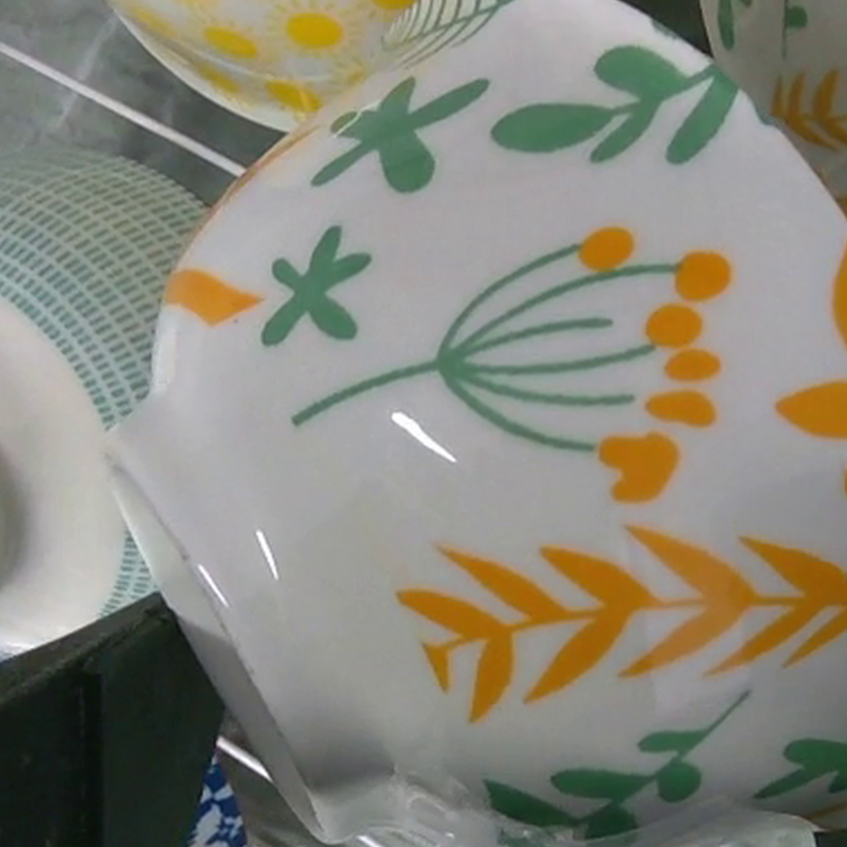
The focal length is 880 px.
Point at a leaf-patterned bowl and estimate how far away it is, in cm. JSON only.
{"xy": [536, 458], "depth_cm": 7.2}
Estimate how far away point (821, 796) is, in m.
0.081
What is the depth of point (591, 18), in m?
0.075
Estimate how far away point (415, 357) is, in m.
0.074
